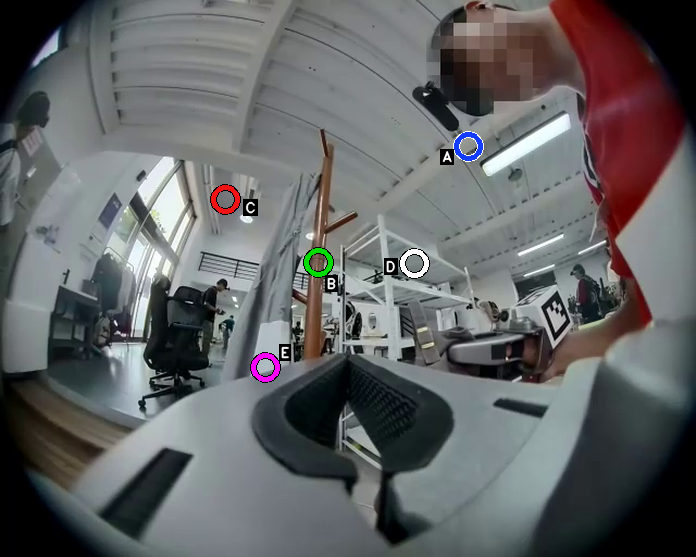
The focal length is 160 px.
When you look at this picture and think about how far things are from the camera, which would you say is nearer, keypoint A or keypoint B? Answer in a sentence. Keypoint B is nearer.
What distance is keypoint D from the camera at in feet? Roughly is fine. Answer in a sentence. I'd estimate 6 ft.
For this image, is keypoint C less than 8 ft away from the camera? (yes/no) no
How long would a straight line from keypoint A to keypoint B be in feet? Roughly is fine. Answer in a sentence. They're about 7 ft apart.
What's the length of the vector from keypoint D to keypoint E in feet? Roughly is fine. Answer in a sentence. That's roughly 6 ft.
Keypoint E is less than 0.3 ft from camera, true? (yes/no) no
